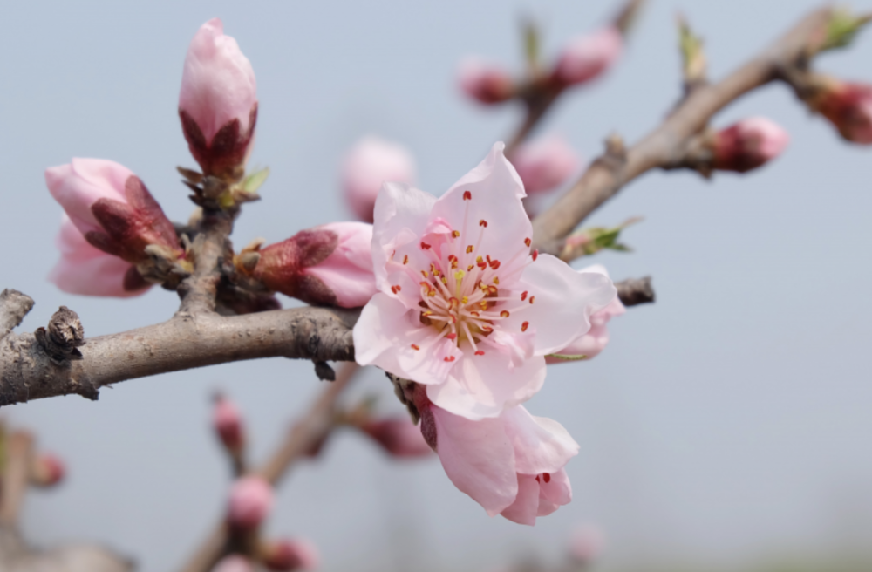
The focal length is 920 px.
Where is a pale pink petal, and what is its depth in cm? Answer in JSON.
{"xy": [487, 384], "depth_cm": 10.5}
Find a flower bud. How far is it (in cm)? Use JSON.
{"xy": [217, 102], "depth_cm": 12.5}
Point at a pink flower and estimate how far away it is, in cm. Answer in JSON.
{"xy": [471, 292], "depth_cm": 12.0}
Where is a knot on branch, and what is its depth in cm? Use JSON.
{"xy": [62, 337], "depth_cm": 9.8}
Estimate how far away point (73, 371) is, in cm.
10.0
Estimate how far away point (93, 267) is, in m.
0.133
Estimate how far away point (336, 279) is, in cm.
11.6
